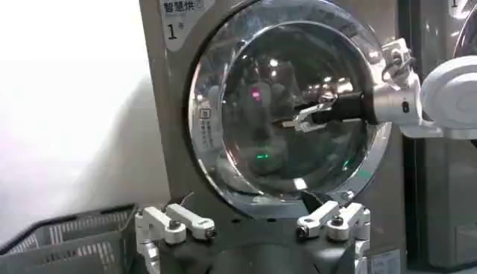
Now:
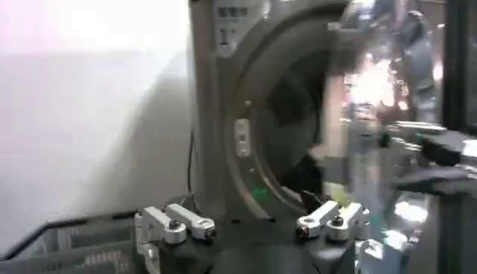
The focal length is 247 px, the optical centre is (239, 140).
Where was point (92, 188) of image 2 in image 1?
[81, 188]
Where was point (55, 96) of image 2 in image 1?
[38, 99]
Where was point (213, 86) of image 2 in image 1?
[166, 81]
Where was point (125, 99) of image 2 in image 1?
[108, 98]
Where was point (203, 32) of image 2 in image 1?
[153, 28]
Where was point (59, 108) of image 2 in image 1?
[44, 111]
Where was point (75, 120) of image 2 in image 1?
[60, 122]
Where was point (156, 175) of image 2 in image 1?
[144, 171]
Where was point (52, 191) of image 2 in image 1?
[42, 192]
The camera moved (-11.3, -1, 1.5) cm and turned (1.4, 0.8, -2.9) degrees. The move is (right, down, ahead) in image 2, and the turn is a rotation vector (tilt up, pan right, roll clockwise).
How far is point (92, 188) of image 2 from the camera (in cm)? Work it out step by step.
Match in image 1: (81, 188)
Lens distortion: small
With the camera's turn undone = (81, 188) rotated by (-1.4, -0.8, 2.9) degrees = (73, 186)
Shift in x = 73 − 92 = -19 px
Pixels from centre = 73 − 239 = -166 px
Depth = (focal length × move right − pixels from centre × move ahead) ÷ shift = (247 × (-11.3) − (-166) × 1.5) ÷ (-19) = (-2791.1 − (-249)) ÷ (-19) = -2542.1 ÷ (-19) = 133.8 cm
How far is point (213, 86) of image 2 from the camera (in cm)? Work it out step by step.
Match in image 1: (166, 81)
Lens distortion: small
With the camera's turn undone = (166, 81) rotated by (-1.4, -0.8, 2.9) degrees = (166, 83)
Shift in x = 166 − 213 = -47 px
Pixels from centre = 166 − 239 = -73 px
Depth = (focal length × move right − pixels from centre × move ahead) ÷ shift = (247 × (-11.3) − (-73) × 1.5) ÷ (-47) = (-2791.1 − (-109.5)) ÷ (-47) = -2681.6 ÷ (-47) = 57.1 cm
